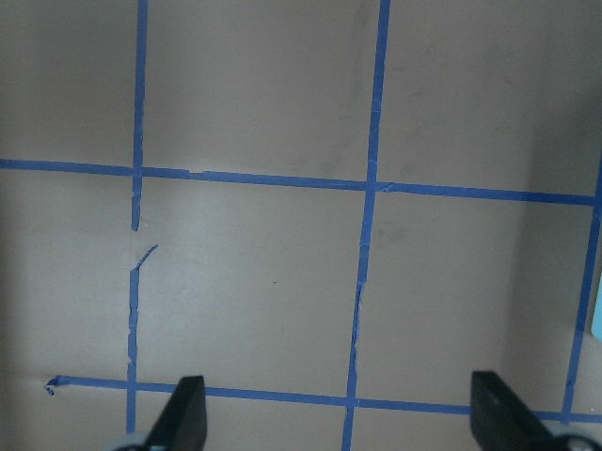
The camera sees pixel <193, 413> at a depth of 13 centimetres.
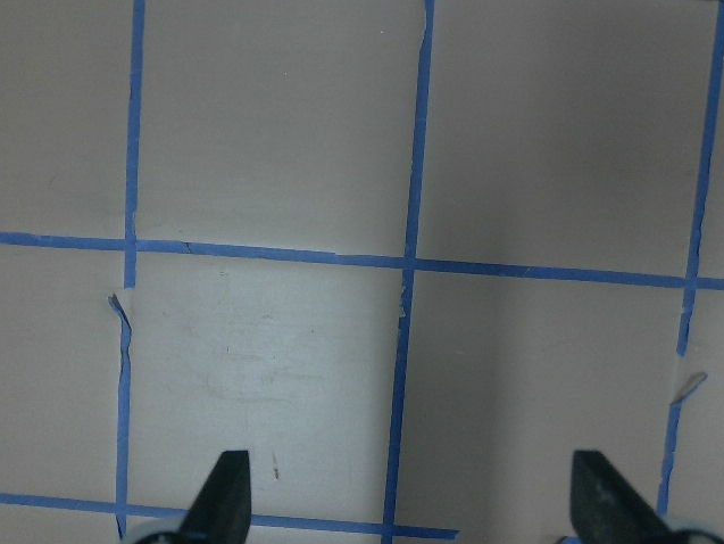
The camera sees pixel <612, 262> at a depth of 44 centimetres.
